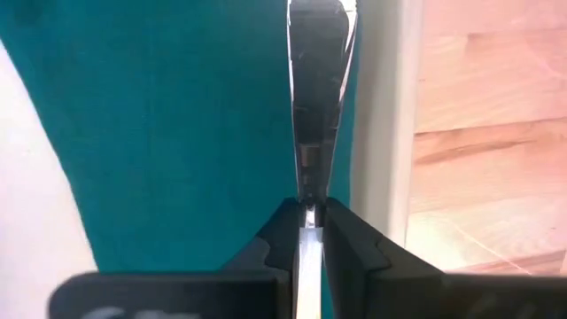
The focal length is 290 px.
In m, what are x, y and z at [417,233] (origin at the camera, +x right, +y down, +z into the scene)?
(0.080, 0.045, 0.169)

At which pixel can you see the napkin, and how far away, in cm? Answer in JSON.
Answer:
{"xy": [168, 133], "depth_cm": 12.3}

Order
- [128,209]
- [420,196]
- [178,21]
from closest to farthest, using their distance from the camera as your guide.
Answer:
[178,21] → [128,209] → [420,196]

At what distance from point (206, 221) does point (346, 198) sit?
0.07 meters

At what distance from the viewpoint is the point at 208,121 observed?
0.405 feet

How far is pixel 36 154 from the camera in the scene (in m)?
0.12

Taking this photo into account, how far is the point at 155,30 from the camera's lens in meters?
0.11

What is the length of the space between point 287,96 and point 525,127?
13.8cm

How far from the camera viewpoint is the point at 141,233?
0.451 feet

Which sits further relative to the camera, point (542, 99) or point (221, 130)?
point (542, 99)

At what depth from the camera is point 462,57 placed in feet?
0.45

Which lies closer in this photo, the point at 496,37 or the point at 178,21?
the point at 178,21

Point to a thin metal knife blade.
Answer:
(315, 97)

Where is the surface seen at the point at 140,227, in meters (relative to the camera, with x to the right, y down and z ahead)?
(-0.069, 0.033, 0.137)

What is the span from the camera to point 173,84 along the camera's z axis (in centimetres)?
11.7

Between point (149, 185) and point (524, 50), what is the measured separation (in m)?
0.20

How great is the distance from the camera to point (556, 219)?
182 millimetres

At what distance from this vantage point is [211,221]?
0.14m

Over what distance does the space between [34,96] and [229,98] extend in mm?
77
